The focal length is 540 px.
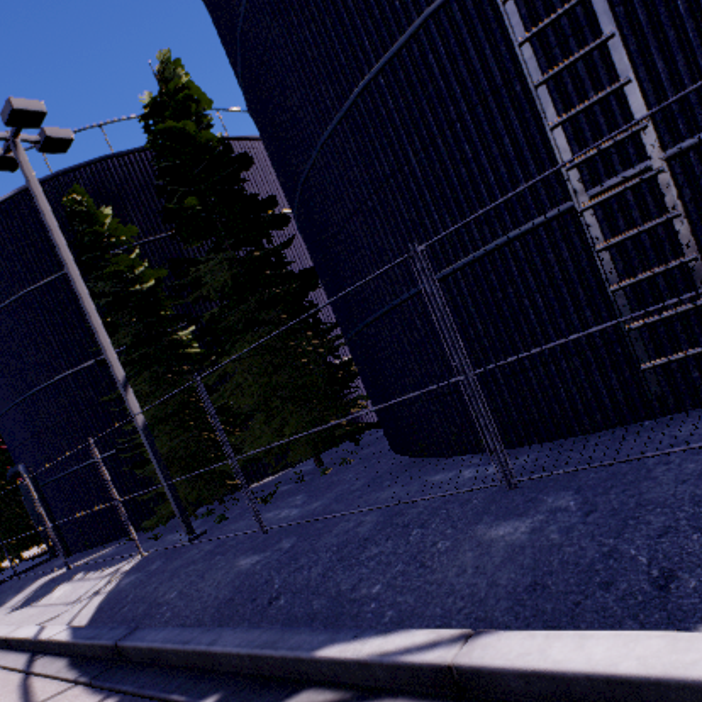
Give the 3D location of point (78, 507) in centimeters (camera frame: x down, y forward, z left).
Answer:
(586, 2022, 991)

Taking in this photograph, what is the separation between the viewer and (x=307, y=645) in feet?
13.3

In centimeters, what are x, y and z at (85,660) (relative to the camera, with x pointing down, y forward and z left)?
(402, 689, 341)

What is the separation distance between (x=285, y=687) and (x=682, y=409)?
562 centimetres

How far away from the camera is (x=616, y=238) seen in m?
6.32

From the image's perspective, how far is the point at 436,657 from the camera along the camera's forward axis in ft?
10.2

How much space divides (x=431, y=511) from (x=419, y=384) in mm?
3341

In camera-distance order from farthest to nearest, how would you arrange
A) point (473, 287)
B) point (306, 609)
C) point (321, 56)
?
point (321, 56) → point (473, 287) → point (306, 609)

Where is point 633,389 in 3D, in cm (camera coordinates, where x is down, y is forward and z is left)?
(51, 681, -370)

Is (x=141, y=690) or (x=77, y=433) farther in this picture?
(x=77, y=433)

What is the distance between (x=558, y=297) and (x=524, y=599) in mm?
4356

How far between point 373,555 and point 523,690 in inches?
155

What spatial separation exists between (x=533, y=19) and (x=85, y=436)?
1858 centimetres

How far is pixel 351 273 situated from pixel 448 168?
3.32 meters

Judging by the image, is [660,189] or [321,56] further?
[321,56]

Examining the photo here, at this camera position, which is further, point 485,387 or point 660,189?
point 485,387

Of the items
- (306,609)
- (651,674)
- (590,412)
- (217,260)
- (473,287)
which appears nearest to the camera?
(651,674)

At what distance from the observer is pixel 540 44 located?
6823mm

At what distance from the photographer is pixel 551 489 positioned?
5716 mm

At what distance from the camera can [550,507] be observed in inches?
206

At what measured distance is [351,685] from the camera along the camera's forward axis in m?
3.60

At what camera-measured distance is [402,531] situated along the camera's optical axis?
21.9 ft

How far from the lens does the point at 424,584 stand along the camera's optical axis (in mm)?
5265
